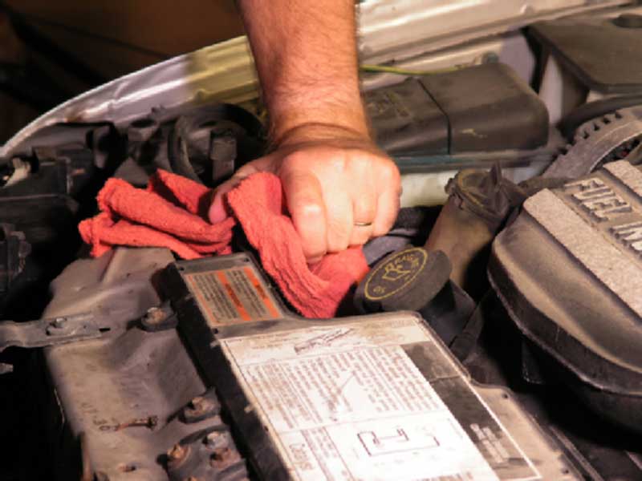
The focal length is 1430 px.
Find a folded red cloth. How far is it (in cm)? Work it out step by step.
Position in the image: (201, 237)
Endpoints: (98, 196), (363, 276)
Apparent span = √((363 - 98)² + (276 - 196)²) = 277 px
Actual span ≈ 16.9 cm
Distance = focal length · actual span / apparent span = 1430 · 16.9 / 277 = 87.2 cm
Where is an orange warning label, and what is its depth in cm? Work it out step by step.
Position in the image: (233, 296)
Endpoints: (188, 284), (280, 309)
Apparent span = √((280 - 188)² + (309 - 284)²) = 95 px
Actual span ≈ 5.5 cm
Distance = focal length · actual span / apparent span = 1430 · 5.5 / 95 = 82.8 cm
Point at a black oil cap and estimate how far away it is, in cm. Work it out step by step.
Position in the image: (404, 280)
Endpoints: (355, 302), (449, 261)
Apparent span = √((449 - 355)² + (302 - 261)²) = 103 px
Actual span ≈ 5.8 cm
Distance = focal length · actual span / apparent span = 1430 · 5.8 / 103 = 80.5 cm
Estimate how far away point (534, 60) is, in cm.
116.5
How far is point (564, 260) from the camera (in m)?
0.79
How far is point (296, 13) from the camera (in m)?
1.05
